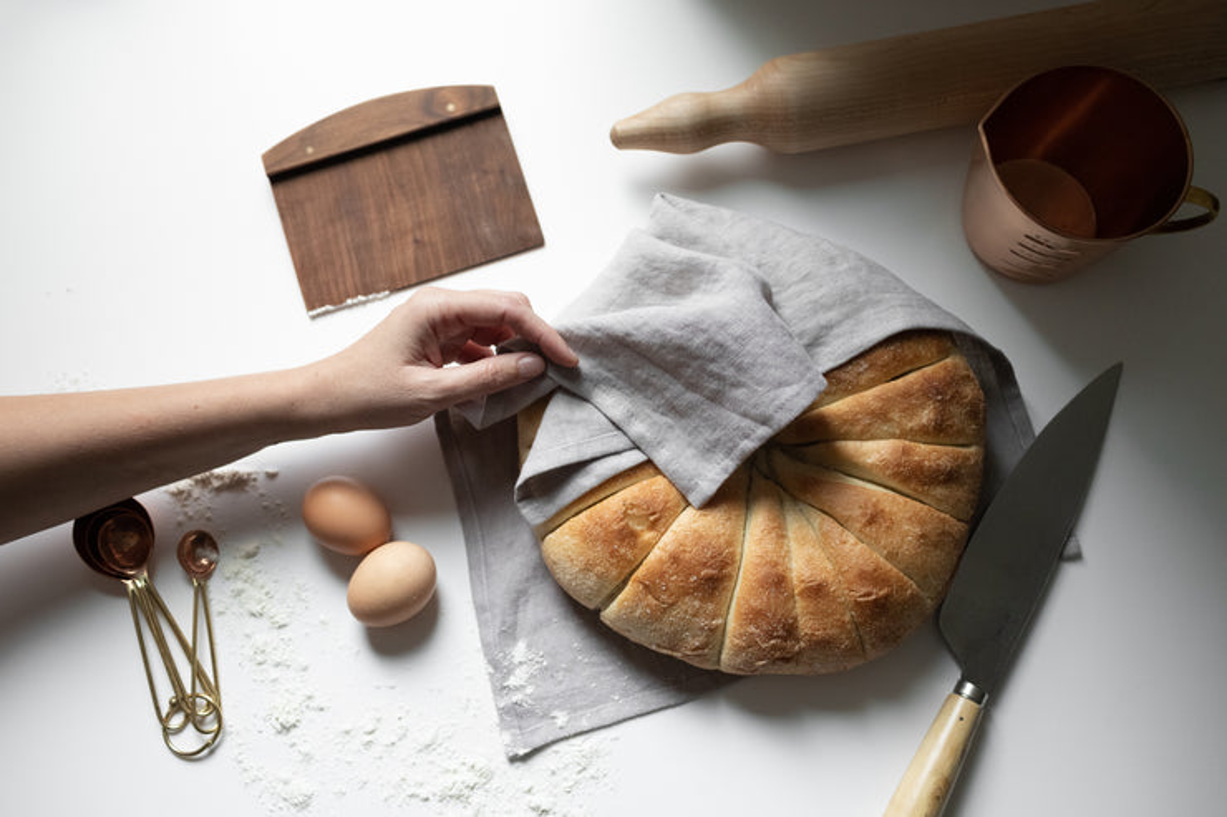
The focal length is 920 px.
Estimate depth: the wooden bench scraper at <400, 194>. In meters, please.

0.569 meters

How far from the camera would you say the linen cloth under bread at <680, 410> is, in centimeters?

49.0 centimeters

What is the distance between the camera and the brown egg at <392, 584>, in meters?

0.506 meters

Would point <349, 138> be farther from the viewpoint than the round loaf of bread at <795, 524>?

yes

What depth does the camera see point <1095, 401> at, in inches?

21.6 inches

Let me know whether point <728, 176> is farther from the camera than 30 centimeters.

yes

